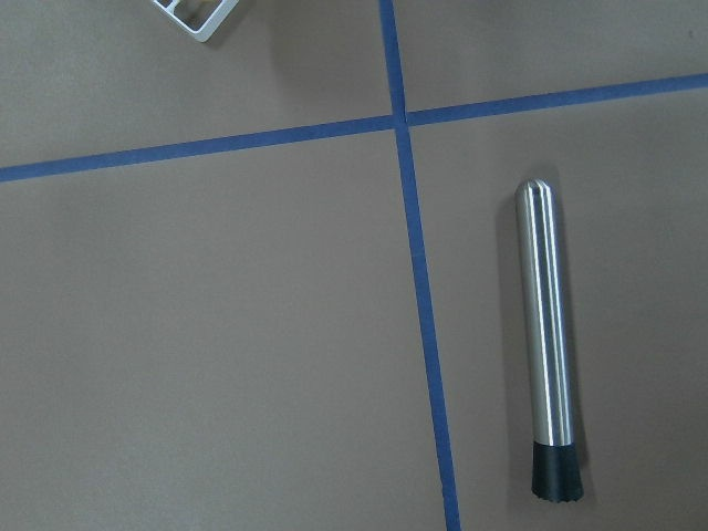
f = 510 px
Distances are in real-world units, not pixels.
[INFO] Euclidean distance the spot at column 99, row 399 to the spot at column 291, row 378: 136 mm
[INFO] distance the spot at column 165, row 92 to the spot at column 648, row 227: 345 mm
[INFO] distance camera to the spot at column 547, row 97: 351 mm
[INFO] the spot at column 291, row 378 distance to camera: 358 mm
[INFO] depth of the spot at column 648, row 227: 351 mm
